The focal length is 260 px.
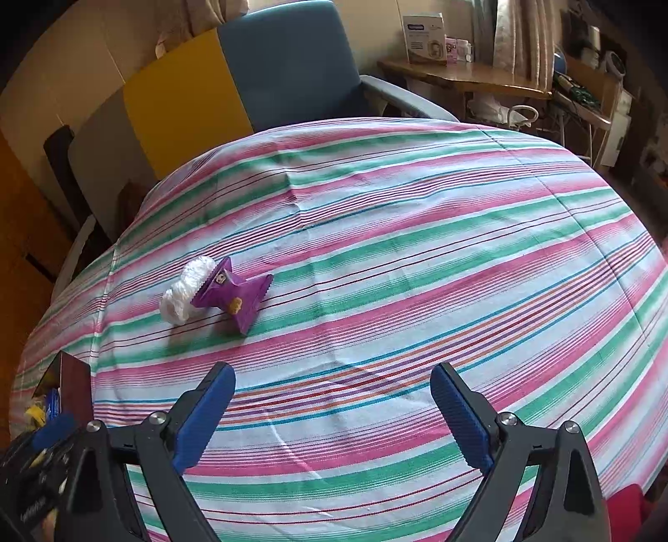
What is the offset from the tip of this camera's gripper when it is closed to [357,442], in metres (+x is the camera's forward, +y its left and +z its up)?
(0.022, -0.016, -0.065)

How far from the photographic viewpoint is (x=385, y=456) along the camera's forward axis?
0.142 m

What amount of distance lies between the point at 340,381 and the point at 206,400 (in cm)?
11.1

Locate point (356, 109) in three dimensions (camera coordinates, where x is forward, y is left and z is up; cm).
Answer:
(66.9, -7.8, 58.4)

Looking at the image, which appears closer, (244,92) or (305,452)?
(305,452)

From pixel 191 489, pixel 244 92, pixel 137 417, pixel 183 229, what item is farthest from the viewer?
pixel 244 92

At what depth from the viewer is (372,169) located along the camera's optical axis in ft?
0.975

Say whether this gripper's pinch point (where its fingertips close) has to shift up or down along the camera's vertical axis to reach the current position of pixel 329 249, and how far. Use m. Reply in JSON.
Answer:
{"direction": "up", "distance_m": 0.077}

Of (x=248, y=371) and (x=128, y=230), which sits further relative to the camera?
(x=128, y=230)

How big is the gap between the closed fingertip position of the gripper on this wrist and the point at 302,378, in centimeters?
6.7

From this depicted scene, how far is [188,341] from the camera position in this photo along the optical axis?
22.1 centimetres

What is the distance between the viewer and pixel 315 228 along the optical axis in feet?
0.862

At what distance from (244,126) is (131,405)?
0.785 meters

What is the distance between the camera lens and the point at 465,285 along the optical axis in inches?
7.69

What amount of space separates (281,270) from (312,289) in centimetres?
4.1

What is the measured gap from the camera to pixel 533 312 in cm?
16.7

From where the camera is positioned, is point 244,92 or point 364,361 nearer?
point 364,361

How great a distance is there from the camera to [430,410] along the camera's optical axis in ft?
0.500

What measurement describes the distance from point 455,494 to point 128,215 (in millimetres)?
992

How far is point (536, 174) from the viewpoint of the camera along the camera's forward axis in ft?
0.821

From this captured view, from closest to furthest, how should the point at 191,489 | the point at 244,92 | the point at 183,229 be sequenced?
the point at 191,489 < the point at 183,229 < the point at 244,92

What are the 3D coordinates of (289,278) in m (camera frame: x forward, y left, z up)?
(0.236, 0.039, 0.012)

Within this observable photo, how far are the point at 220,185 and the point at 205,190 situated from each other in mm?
25

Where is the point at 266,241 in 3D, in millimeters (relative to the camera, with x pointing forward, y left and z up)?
(268, 70, 54)

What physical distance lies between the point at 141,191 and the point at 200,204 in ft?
2.060

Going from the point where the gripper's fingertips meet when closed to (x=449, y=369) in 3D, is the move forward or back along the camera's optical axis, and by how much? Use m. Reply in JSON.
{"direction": "back", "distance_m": 0.029}

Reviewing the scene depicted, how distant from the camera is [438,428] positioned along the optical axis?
144mm
